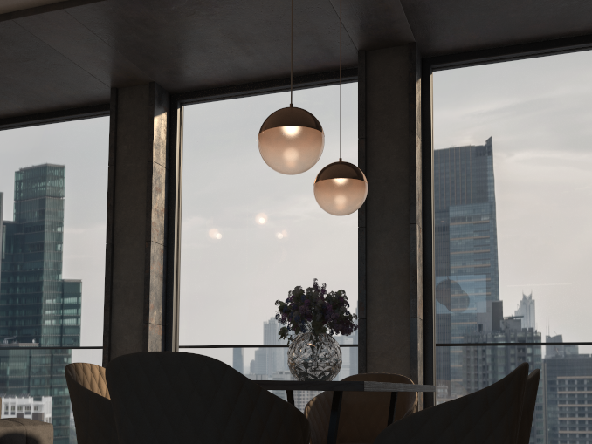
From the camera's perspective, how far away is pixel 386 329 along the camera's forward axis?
4946 millimetres

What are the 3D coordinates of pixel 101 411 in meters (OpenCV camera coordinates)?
(-0.67, 0.65, 2.58)

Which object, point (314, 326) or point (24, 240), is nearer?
point (314, 326)

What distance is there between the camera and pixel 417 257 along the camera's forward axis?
4974 millimetres

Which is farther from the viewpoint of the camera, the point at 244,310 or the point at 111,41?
the point at 244,310

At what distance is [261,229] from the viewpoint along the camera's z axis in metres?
5.65

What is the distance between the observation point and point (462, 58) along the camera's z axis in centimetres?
541

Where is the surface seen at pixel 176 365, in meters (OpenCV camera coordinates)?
(-0.30, 0.36, 1.90)

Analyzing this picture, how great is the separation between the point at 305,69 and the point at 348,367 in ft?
7.00

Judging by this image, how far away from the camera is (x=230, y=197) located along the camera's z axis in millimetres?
5781

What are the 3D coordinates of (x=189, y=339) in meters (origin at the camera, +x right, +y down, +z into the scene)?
(-0.79, 0.87, 5.65)

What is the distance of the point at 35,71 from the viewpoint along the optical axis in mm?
5626

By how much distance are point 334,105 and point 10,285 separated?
3.01m

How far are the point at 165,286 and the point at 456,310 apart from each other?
6.98ft

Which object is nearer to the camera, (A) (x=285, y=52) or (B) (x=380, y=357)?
(B) (x=380, y=357)

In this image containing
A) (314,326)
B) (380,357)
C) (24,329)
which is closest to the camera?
(314,326)

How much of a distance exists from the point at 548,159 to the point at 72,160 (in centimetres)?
362

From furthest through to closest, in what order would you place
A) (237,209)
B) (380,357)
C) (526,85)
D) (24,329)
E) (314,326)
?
(24,329) → (237,209) → (526,85) → (380,357) → (314,326)

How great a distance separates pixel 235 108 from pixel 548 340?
2782 mm

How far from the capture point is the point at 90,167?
6221 millimetres

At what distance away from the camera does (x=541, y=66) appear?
5274mm

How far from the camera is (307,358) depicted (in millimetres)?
2892

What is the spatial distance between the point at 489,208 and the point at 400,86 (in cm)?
99
